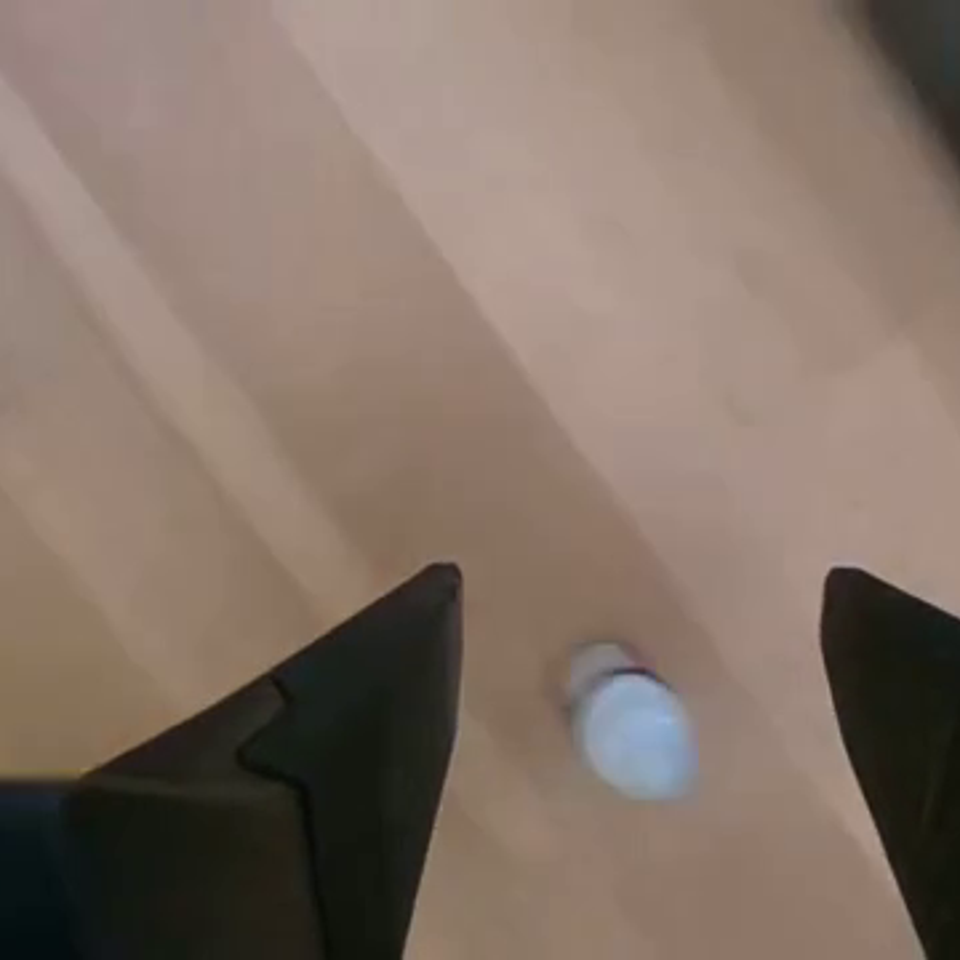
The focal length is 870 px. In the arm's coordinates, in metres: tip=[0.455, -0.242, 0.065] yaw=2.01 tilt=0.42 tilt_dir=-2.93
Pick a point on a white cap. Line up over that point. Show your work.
White cap: pixel (633, 718)
Spot straight below the gripper: (591, 589)
Gap right in the picture ~ 0.003 m
Gap up in the picture ~ -0.019 m
Picture right, in the arm's axes = (cos(yaw), sin(yaw)) = (cos(2.01), sin(2.01)) = (-0.425, 0.905)
Picture up, in the arm's axes = (-sin(yaw), cos(yaw)) = (-0.905, -0.425)
Move = gap right * picture right + gap up * picture up = 0.003 * (-0.425, 0.905) + (-0.019) * (-0.905, -0.425) = (0.016, 0.011) m
Target = tip + move = (0.455, -0.242) + (0.016, 0.011) = (0.471, -0.231) m
Distance to move = sqrt(0.016**2 + 0.011**2) = 0.019 m
Lined up already (within 0.02 m)? 0.019 < 0.02, so yes
